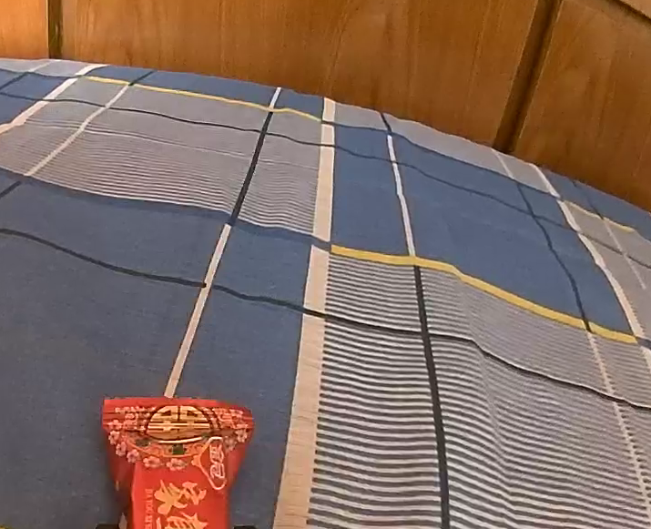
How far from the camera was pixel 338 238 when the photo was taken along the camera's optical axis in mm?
244

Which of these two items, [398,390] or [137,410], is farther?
[398,390]

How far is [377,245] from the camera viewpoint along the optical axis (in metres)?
0.25

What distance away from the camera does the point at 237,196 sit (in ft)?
0.83

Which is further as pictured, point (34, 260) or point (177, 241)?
point (177, 241)

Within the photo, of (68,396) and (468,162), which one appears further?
(468,162)

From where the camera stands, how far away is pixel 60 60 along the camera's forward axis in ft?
1.28

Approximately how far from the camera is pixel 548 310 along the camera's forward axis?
0.25 meters

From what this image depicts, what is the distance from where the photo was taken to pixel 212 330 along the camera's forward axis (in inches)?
6.86

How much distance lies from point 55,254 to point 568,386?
20.2cm

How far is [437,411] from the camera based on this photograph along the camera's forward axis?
171 millimetres

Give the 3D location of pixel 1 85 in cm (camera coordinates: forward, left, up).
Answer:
(32.0, 20.4, 13.3)

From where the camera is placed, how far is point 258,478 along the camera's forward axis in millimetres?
132

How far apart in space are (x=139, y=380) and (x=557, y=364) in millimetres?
164

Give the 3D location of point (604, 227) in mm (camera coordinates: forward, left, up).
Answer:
(379, -207, 38)

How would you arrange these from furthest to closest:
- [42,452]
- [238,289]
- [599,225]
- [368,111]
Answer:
[368,111] > [599,225] > [238,289] > [42,452]

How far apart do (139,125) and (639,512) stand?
30.1cm

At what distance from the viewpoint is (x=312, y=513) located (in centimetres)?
12.7

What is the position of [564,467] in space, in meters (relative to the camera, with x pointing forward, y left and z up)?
(0.168, -0.083, -0.061)

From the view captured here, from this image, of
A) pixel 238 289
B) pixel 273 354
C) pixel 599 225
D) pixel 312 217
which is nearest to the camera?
pixel 273 354

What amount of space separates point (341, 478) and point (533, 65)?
41.4 cm

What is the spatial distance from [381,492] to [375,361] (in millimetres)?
52

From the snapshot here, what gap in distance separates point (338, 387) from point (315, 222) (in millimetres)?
99
